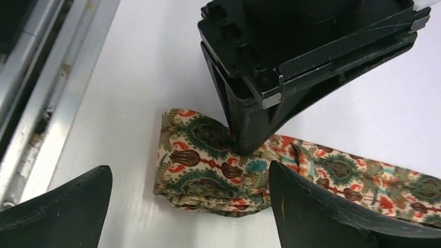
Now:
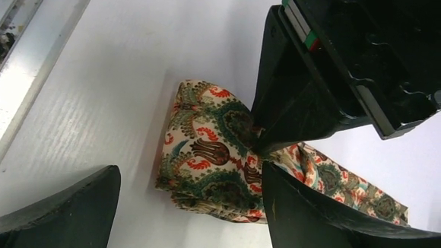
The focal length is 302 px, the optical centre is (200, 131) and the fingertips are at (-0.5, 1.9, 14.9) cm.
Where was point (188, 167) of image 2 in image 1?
[169, 172]
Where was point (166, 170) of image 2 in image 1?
[155, 177]
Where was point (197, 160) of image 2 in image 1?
[174, 166]
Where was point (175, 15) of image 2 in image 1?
[154, 71]
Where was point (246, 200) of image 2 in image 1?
[227, 190]
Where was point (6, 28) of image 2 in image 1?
[46, 109]
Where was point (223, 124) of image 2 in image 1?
[192, 135]
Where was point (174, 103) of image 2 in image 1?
[160, 130]
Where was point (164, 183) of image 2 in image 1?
[156, 187]
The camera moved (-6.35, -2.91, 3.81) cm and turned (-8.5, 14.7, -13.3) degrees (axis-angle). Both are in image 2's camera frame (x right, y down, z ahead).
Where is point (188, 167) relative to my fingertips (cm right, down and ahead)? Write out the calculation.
In image 1: (169, 172)
Lens distortion: small
Corrected for the turn = (169, 172) rotated by (8.5, -14.7, 13.3) degrees = (84, 110)
Parallax in x = 84 − 188 = -104 px
Pixels from centre = 84 − 200 = -116 px
Depth = (focal length × move right − pixels from centre × move ahead) ÷ parallax = (302 × (-6.35) − (-116) × 3.81) ÷ (-104) = (-1917.7 − (-441.96)) ÷ (-104) = -1475.74 ÷ (-104) = 14.2 cm
Right of the camera = (x − centre x) × depth ÷ focal length = (188 − 200) × 14.2 ÷ 302 = -0.6 cm
Down from the camera = (y − centre y) × depth ÷ focal length = (167 − 131) × 14.2 ÷ 302 = 1.7 cm
Offset = (right, down, depth) − fingertips = (-0.6, 1.7, 14.2) − (-0.5, 1.9, 14.9) = (-0.1, -0.2, -0.7) cm
If I closed now, would that point be between the fingertips? yes
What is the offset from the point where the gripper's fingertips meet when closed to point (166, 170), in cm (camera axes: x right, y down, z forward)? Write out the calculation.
In image 1: (155, 177)
Lens distortion: small
Corrected for the turn = (155, 177) rotated by (8.5, -14.7, 13.3) degrees = (67, 112)
Parallax in x = 67 − 166 = -99 px
Pixels from centre = 67 − 200 = -133 px
Depth = (focal length × move right − pixels from centre × move ahead) ÷ parallax = (302 × (-6.35) − (-133) × 3.81) ÷ (-99) = (-1917.7 − (-506.73)) ÷ (-99) = -1410.97 ÷ (-99) = 14.3 cm
Right of the camera = (x − centre x) × depth ÷ focal length = (166 − 200) × 14.3 ÷ 302 = -1.6 cm
Down from the camera = (y − centre y) × depth ÷ focal length = (170 − 131) × 14.3 ÷ 302 = 1.8 cm
Offset = (right, down, depth) − fingertips = (-1.6, 1.8, 14.3) − (-0.5, 1.9, 14.9) = (-1.1, -0.1, -0.6) cm
If I closed now, would that point be between the fingertips? yes
